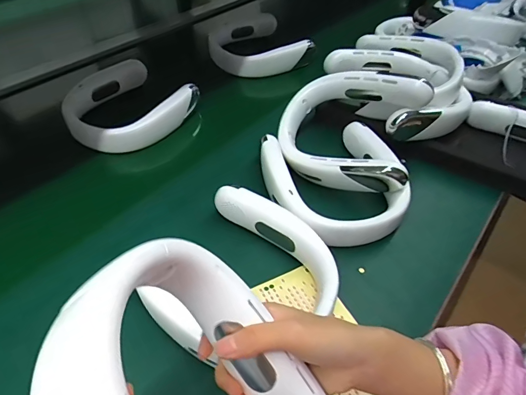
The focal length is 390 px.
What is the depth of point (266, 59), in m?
0.825
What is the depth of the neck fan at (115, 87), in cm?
67.0
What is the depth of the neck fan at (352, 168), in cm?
54.5
